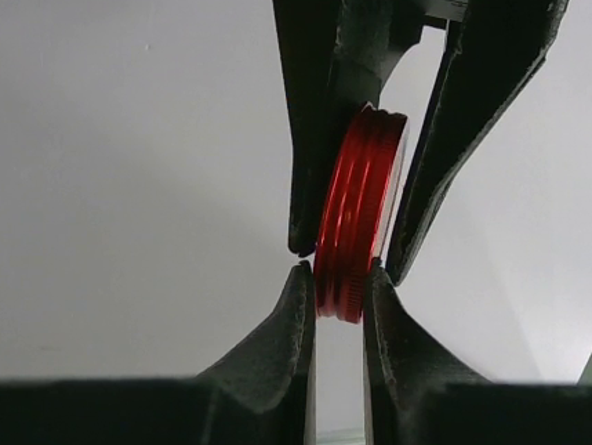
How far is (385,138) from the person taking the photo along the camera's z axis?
14.0 centimetres

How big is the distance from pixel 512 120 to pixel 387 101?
16.7 centimetres

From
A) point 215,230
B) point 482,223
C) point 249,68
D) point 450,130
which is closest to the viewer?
point 450,130

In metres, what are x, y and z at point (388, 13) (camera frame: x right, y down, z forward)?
(0.030, -0.068, 0.171)

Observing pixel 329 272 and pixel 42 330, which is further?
pixel 42 330

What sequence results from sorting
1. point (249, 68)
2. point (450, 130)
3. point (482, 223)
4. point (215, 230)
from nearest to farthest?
point (450, 130), point (249, 68), point (215, 230), point (482, 223)

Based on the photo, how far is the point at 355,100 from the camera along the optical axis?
15.7cm

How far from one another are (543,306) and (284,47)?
0.80 meters

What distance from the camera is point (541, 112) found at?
2.088ft

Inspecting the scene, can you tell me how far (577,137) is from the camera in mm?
666

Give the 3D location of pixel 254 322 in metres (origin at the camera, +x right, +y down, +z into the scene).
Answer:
(-0.054, 0.134, 0.739)

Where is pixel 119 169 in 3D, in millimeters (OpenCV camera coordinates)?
(-186, -57, 592)

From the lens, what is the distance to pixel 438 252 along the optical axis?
71.1cm

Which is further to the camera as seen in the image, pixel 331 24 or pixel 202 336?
pixel 202 336

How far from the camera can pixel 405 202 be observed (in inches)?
5.43

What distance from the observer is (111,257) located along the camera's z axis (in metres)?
0.64

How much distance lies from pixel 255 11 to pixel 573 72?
38.6cm

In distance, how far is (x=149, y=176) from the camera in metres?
0.60

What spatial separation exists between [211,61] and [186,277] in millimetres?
266

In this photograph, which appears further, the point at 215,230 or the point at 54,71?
the point at 215,230

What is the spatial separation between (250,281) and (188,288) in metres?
0.08

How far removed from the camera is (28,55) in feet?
1.70

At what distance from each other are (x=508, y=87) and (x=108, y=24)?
0.48 m
